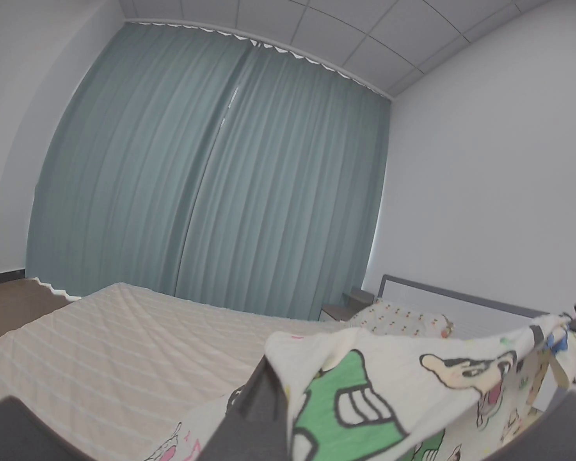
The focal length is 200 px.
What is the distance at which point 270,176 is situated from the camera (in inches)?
65.11

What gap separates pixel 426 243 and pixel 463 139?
823 mm

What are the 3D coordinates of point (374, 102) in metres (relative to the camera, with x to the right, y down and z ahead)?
(0.985, -1.475, 1.996)

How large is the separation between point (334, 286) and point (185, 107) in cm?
210.0

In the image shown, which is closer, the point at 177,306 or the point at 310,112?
the point at 177,306

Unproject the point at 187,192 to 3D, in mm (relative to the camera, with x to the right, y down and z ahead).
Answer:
(-778, -300, 1467)

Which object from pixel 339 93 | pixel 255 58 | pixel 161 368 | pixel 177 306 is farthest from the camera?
pixel 339 93

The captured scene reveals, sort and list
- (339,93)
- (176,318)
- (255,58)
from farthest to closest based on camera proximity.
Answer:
1. (339,93)
2. (255,58)
3. (176,318)

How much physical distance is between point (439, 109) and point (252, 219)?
1893 mm

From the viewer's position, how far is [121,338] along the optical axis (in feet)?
1.86

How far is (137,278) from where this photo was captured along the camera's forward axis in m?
1.35

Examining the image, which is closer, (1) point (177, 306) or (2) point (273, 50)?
(1) point (177, 306)

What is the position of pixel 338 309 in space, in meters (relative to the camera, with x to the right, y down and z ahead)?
(0.472, 0.732, 1.776)

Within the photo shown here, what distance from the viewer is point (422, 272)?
1.26m

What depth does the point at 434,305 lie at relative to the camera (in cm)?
107.4

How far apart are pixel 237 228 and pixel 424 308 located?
148.1cm

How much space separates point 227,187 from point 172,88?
1091 mm

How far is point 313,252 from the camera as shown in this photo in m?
1.74

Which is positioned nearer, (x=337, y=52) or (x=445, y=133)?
(x=445, y=133)

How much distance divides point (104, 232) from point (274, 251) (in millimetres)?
1430

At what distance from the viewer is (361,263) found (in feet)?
6.20

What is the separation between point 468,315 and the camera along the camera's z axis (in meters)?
0.83

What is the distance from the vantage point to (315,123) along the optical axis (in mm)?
1787
